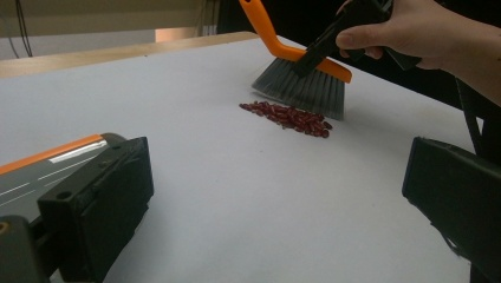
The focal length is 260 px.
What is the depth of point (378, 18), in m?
0.281
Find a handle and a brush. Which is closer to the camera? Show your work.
Handle: pixel (286, 52), depth ≈ 35.0 cm
Brush: pixel (312, 92), depth ≈ 38.5 cm
Comparison: 35.0 < 38.5
Closer: handle
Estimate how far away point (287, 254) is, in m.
0.193
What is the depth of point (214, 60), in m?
0.477
